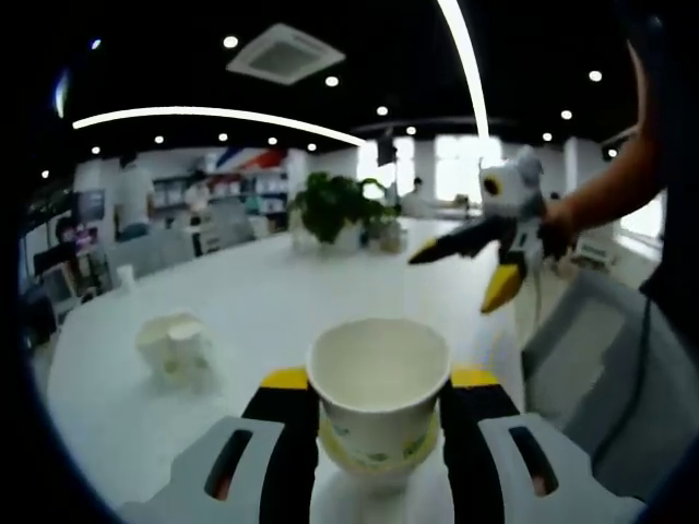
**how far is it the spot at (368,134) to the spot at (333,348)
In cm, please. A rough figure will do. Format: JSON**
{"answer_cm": 623}

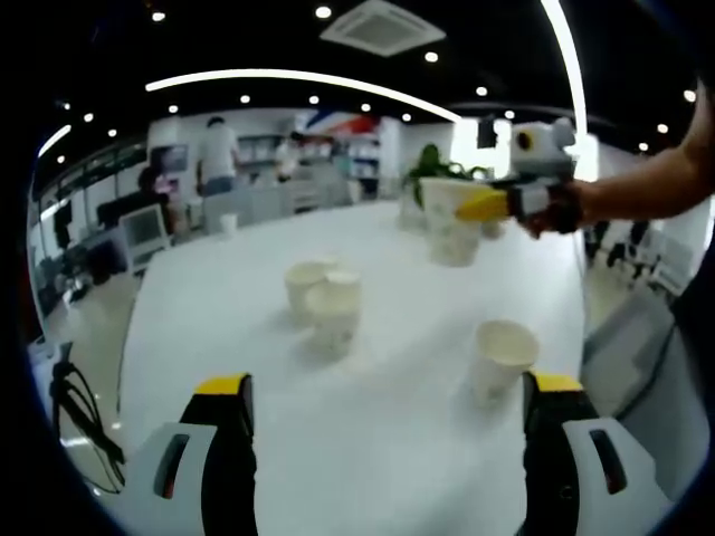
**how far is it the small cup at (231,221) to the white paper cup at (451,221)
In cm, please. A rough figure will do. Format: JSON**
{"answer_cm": 86}

